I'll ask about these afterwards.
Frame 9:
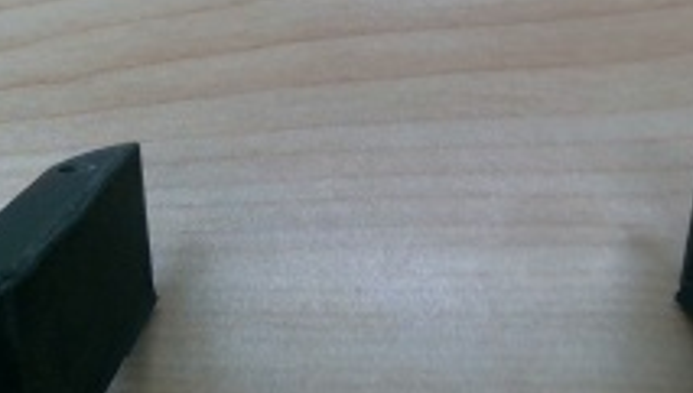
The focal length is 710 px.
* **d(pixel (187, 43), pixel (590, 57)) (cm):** 7
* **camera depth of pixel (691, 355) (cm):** 10
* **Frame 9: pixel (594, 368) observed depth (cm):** 10
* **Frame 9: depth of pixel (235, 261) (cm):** 11
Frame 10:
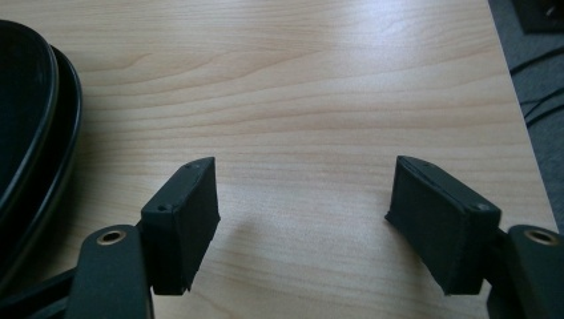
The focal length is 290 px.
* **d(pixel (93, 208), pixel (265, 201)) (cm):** 8
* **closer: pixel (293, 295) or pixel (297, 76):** pixel (293, 295)
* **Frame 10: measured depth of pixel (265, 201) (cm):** 12
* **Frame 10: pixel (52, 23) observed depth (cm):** 23
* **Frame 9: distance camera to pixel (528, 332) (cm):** 10
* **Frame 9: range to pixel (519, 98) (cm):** 12
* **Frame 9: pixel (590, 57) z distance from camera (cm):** 12
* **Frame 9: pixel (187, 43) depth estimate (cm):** 13
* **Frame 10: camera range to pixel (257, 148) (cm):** 13
